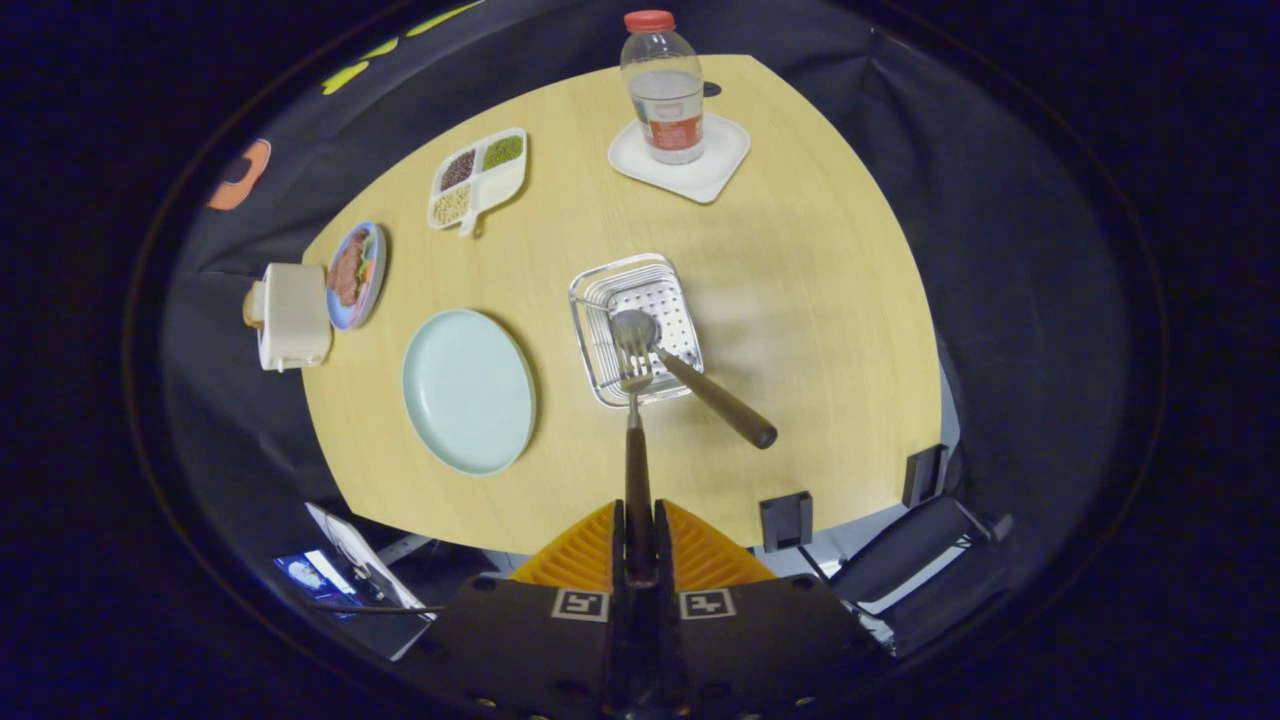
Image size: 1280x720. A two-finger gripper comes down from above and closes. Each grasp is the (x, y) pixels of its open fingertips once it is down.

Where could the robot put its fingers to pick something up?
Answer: [[751, 529], [819, 514]]

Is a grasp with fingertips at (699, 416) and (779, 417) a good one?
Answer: Yes

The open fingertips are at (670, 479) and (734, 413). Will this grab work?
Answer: No

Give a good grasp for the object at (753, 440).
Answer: [[690, 447], [755, 358]]

